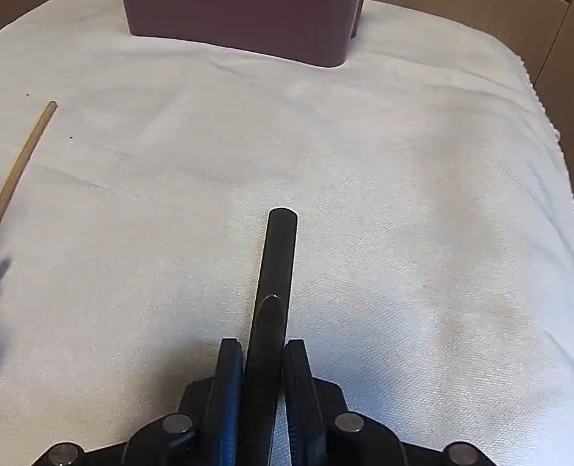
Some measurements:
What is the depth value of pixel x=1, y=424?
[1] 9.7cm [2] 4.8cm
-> [1]
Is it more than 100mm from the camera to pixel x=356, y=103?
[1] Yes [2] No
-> [1]
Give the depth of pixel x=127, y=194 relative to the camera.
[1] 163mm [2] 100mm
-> [1]
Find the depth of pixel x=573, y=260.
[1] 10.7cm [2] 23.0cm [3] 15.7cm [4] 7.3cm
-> [3]
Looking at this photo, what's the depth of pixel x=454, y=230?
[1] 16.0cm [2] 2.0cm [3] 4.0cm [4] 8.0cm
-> [1]
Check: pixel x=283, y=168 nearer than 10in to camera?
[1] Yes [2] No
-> [1]
